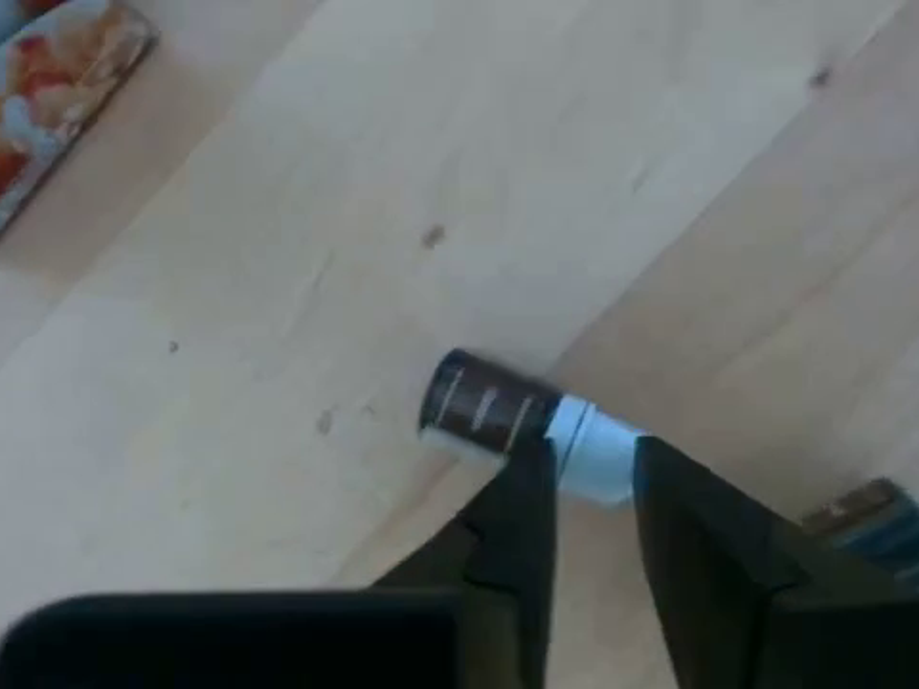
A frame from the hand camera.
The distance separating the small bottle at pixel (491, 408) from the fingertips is 2.1 cm.
